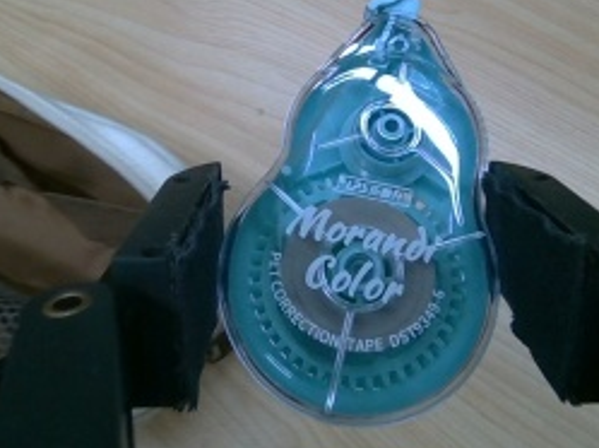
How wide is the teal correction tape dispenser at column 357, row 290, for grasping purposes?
0.040 metres

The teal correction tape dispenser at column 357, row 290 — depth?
0.078 metres

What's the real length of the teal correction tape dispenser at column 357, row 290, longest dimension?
0.058 metres

